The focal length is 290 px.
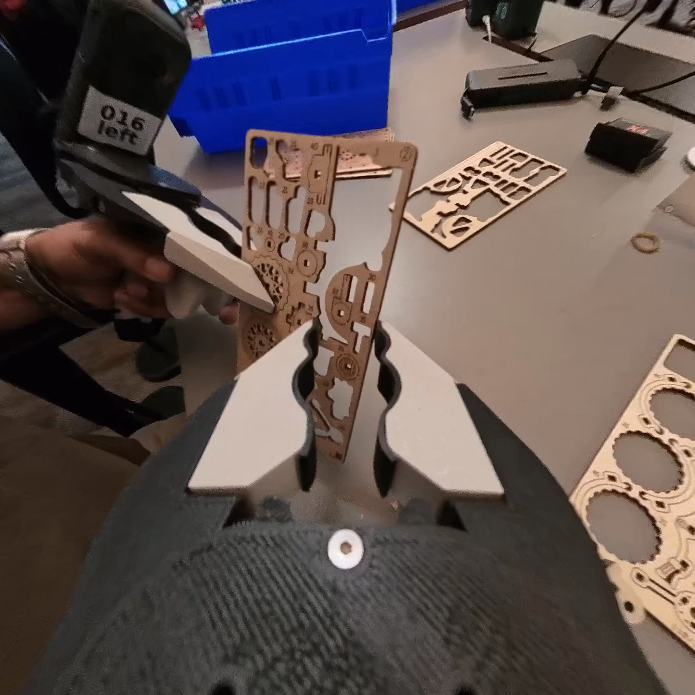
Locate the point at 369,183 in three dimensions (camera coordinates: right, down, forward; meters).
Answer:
(0.026, -0.193, 0.343)

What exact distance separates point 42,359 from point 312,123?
41.4 centimetres

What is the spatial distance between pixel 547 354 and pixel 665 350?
7.1 cm

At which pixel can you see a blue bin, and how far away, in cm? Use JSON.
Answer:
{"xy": [297, 83], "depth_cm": 34.3}

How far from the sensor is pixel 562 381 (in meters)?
0.200

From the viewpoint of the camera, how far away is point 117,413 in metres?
0.398

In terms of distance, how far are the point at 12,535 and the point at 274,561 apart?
0.724 ft

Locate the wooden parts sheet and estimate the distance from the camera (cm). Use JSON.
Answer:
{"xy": [323, 263], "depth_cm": 14.4}

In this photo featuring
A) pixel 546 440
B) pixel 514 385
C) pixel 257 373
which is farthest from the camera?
pixel 514 385

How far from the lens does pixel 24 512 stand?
17.5cm

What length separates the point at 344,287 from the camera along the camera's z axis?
0.138m

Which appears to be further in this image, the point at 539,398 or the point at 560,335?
the point at 560,335

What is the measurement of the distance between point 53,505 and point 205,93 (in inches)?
17.49

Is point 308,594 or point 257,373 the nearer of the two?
point 308,594

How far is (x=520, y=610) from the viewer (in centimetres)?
4.3

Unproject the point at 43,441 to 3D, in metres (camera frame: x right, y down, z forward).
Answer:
(-0.234, 0.072, 0.224)

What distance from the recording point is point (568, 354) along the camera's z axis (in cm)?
20.9

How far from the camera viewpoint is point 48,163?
78.3 cm

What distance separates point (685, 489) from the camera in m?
0.160
